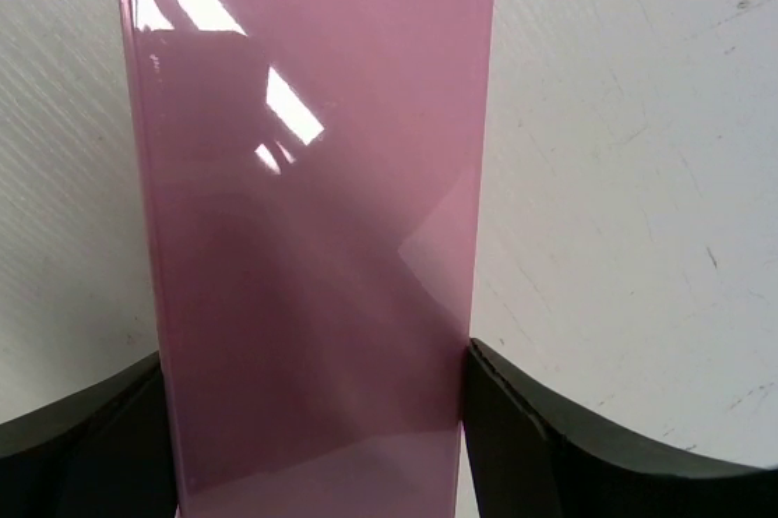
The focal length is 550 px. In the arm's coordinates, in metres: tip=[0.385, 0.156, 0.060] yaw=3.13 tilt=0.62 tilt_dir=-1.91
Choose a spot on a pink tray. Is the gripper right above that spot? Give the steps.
Pink tray: pixel (309, 78)
Going straight down, the gripper lands at: (331, 349)
Error right in the image ~ -0.009 m
Error up in the image ~ 0.067 m
Image right, in the arm's axes = (cos(yaw), sin(yaw)) = (cos(3.13), sin(3.13)) = (-1.000, 0.012)
Image up, in the arm's axes = (-sin(yaw), cos(yaw)) = (-0.012, -1.000)
Move = error right * image right + error up * image up = -0.009 * (-1.000, 0.012) + 0.067 * (-0.012, -1.000) = (0.008, -0.067) m
New position = tip + move = (0.385, 0.156) + (0.008, -0.067) = (0.393, 0.089) m
Length of the move = sqrt(0.008**2 + (-0.067)**2) = 0.067 m
Lined up (within 0.02 m)? 0.067 >= 0.02, so no
